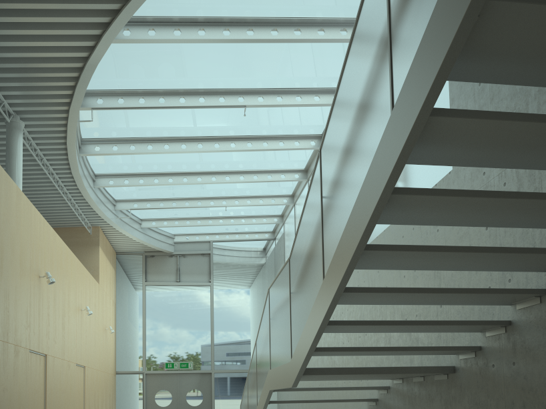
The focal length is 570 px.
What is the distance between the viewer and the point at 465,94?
5.58 meters

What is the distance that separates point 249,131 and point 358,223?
25.8 ft

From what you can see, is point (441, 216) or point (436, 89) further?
point (441, 216)

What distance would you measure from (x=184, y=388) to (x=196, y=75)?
10.1 m

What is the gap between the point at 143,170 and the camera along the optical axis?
40.2ft

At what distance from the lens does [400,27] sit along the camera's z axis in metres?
2.80

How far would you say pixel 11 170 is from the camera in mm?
8158

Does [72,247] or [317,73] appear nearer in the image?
[317,73]

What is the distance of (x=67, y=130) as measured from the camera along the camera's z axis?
29.4 ft

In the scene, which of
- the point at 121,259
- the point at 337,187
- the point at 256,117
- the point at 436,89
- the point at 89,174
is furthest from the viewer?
the point at 121,259

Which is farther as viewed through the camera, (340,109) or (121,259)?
(121,259)

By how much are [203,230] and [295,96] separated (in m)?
8.22

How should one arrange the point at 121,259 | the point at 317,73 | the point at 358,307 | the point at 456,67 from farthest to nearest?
1. the point at 121,259
2. the point at 317,73
3. the point at 358,307
4. the point at 456,67

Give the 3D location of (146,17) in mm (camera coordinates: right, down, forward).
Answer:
(-1502, -2132, 7587)

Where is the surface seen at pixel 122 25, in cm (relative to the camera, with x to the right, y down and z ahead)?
(-160, -183, 676)

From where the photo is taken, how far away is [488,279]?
476 cm

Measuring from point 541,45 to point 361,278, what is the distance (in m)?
6.26

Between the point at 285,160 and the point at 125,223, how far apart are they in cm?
473

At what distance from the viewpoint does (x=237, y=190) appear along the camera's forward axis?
13903 millimetres

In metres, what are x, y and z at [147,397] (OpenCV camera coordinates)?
(-3.68, 5.48, 15.70)

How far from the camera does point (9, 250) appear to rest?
23.4 ft

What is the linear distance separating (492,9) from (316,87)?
749cm

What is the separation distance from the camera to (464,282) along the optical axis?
518 cm
